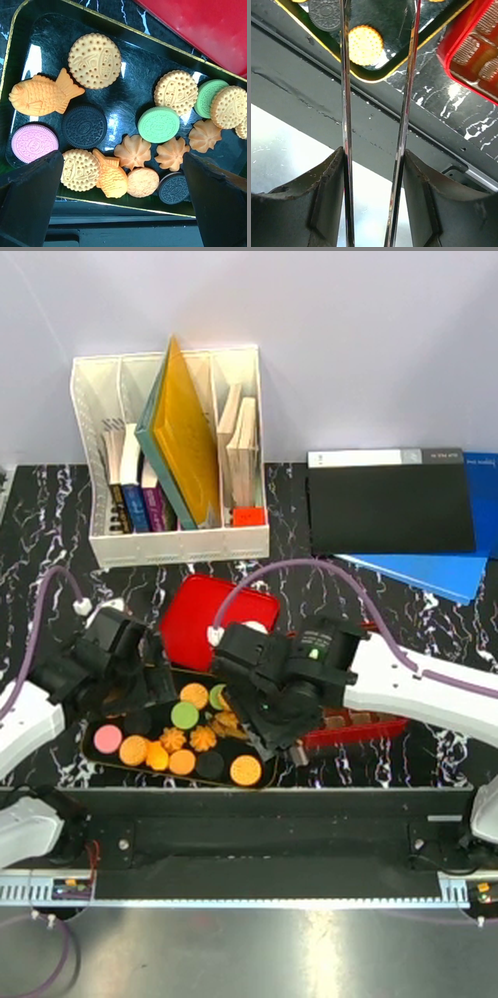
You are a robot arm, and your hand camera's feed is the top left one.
The TCP must translate sideways to align with the tray near [232, 32], by 11 cm right.
In the pointing direction, the distance still to close between the jaws and the tray near [232, 32] is 13 cm.
